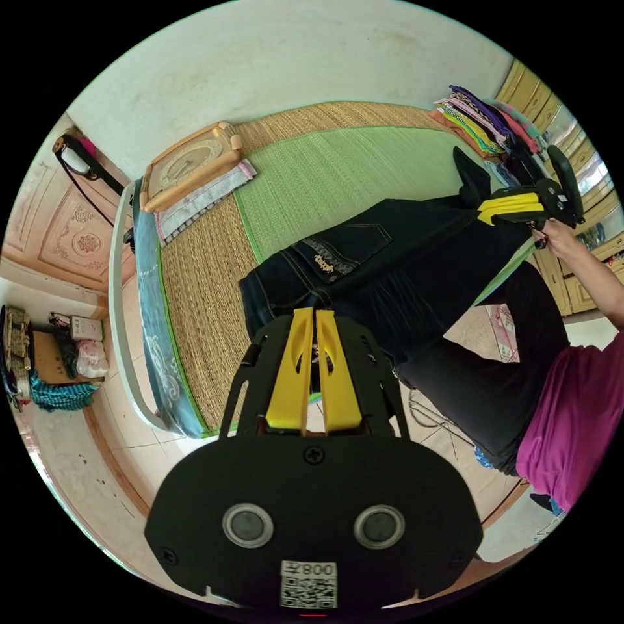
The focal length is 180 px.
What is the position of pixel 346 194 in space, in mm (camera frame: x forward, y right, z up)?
(513, 104, 399)

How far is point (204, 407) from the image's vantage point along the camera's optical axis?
1.350ft

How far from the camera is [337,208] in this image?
19.92 inches

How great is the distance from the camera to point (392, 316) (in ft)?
1.381

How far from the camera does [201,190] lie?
0.493 meters

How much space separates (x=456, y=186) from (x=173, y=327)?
1.208 metres

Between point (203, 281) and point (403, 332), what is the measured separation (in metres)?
0.568

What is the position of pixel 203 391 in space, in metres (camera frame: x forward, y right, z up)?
(0.422, -0.305, -0.204)

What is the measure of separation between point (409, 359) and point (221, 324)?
1.630 feet

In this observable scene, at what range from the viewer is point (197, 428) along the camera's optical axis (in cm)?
39.0

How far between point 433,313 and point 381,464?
47.9cm

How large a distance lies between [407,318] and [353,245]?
0.228 m

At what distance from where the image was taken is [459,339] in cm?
99.2

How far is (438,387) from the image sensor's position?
381mm

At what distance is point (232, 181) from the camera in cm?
49.4

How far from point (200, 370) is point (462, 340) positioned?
1.431m

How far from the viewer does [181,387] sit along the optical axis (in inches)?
16.51

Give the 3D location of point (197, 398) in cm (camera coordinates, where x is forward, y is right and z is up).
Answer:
(41.5, -32.7, -22.6)
